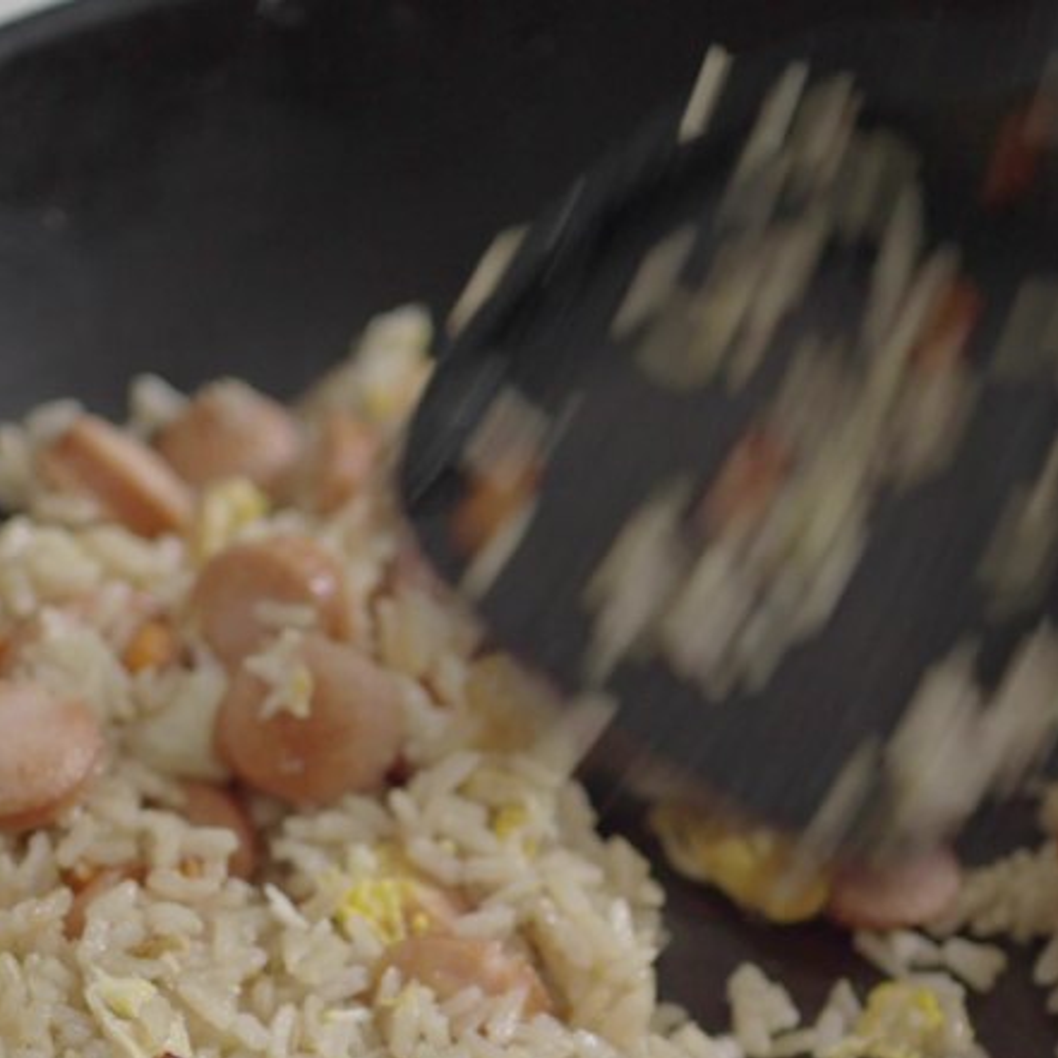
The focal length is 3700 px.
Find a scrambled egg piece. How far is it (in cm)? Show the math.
Pixel: (742, 862)
Opposite edges: (648, 816), (824, 905)
Size in the image = sqrt((824 - 648)^2 + (905 - 816)^2) = 197 px
Actual size ≈ 2.7 cm
Distance = focal length * actual size / size in the image = 3700 * 2.7 / 197 = 50.7 cm
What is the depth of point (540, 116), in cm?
54.0
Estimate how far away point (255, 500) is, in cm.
53.9
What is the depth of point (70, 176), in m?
0.528
